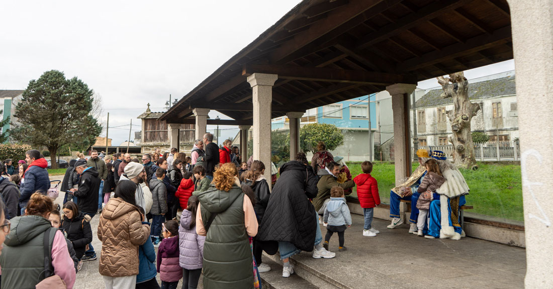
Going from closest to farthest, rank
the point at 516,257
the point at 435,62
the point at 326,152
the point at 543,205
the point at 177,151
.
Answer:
1. the point at 543,205
2. the point at 516,257
3. the point at 435,62
4. the point at 326,152
5. the point at 177,151

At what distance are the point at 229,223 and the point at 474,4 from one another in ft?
17.1

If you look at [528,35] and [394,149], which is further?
[394,149]

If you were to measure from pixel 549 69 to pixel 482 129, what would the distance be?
4.78 meters

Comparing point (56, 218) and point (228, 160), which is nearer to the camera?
point (56, 218)

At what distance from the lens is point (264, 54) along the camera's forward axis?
7.03 m

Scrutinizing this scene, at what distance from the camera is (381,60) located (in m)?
7.85

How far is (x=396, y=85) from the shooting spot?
807 cm

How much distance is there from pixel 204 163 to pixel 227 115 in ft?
28.6

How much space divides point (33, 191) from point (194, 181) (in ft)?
9.69

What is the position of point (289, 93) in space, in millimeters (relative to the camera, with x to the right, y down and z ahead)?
(478, -1913, 12359)

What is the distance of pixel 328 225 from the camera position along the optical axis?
517 cm

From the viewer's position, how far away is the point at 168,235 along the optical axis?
410 centimetres

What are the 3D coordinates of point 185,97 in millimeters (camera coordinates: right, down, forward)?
(-3015, -1545, 10945)

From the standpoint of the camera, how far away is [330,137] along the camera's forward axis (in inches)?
484

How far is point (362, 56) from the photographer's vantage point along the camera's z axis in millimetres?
7590

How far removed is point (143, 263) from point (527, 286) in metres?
3.51

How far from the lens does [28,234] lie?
8.69ft

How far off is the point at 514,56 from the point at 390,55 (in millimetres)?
5232

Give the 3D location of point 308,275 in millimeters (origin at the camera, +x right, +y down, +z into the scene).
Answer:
(437, 1768, 4465)

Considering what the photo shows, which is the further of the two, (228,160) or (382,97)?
(382,97)

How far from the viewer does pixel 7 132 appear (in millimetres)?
29516

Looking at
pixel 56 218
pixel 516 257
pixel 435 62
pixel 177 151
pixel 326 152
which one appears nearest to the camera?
pixel 56 218
